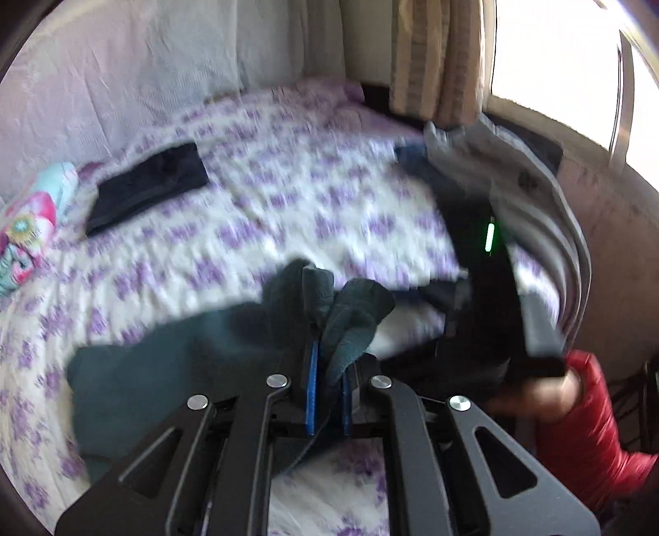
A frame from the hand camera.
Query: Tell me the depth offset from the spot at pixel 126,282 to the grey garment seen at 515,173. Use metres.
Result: Approximately 0.094 m.
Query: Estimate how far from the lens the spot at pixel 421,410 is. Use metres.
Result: It's about 0.062 m away.
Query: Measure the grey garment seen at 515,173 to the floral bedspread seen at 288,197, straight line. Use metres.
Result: Straight line: 0.405 m.
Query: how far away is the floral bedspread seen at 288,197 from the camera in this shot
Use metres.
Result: Approximately 0.381 m.
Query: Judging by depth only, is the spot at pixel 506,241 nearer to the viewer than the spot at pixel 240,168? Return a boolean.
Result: True
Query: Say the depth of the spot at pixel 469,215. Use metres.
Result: Estimated at 0.091 m.
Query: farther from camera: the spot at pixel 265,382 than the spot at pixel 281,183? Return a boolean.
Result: False
